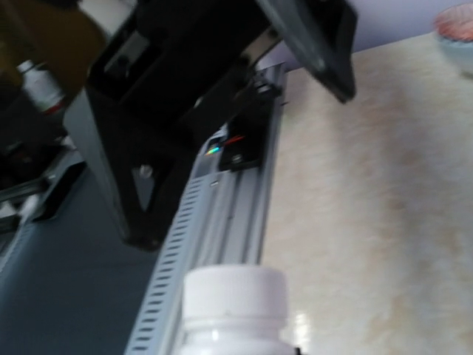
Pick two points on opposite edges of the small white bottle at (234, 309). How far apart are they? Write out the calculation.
Real span: about 2.5 cm
Edges: (182, 309), (287, 309)
Apparent span = 287 - 182 = 105 px
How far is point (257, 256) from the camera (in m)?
0.39
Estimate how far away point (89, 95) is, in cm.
15.4
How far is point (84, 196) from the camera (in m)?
0.64
